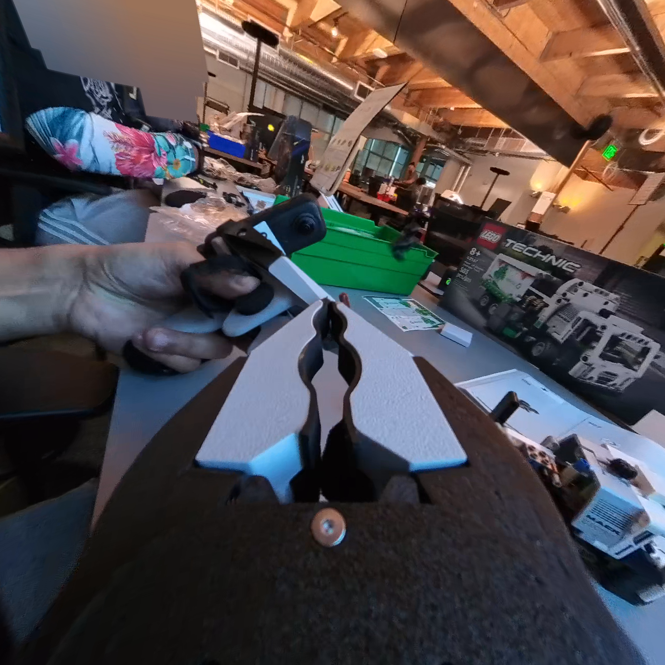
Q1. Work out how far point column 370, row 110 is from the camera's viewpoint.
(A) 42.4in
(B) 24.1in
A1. (A)

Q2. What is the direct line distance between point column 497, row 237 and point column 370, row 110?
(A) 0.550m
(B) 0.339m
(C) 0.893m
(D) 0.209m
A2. (C)

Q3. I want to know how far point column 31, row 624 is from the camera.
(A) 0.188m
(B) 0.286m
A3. (A)

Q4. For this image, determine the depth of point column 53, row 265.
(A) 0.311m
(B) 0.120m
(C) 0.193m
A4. (C)

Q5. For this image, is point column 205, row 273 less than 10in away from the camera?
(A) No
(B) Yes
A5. (B)

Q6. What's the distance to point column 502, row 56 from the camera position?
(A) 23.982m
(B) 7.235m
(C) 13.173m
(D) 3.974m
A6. (D)

